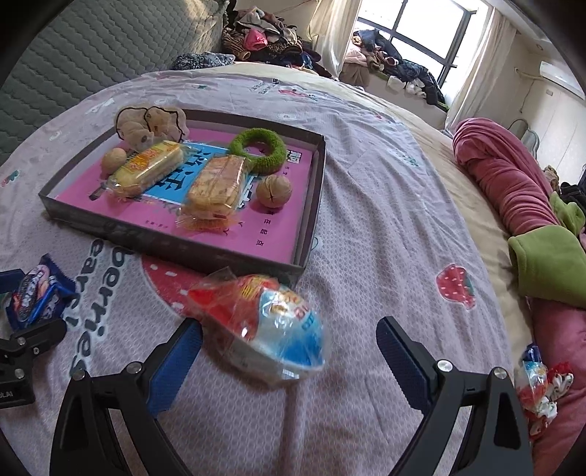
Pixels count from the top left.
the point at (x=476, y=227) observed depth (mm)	328
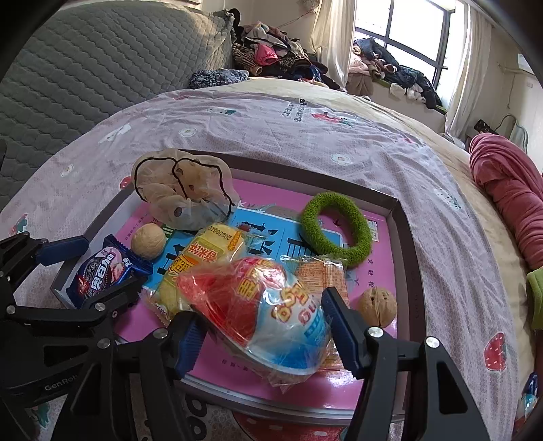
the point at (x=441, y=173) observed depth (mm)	371
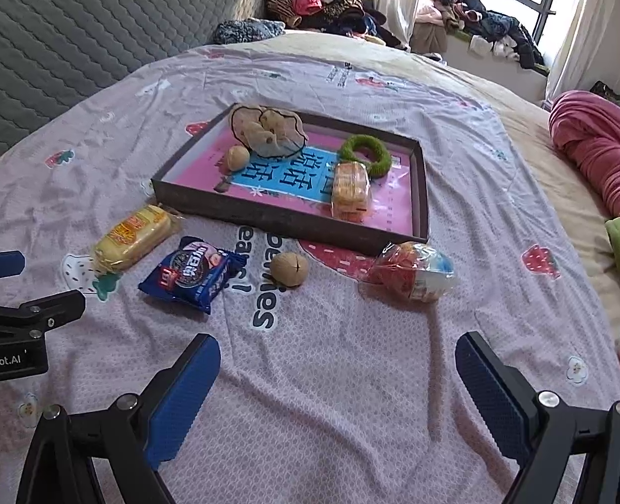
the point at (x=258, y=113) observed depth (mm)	393
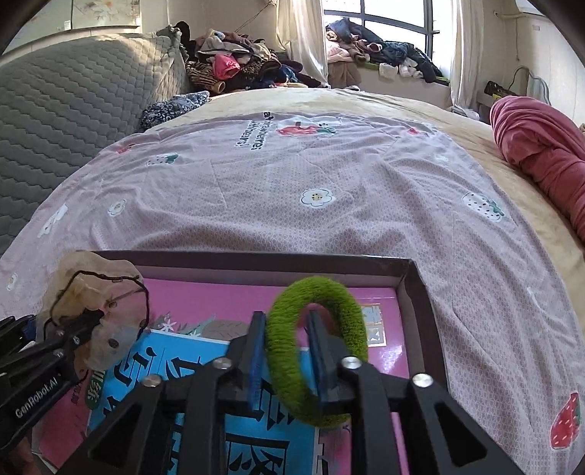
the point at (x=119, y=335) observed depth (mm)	115
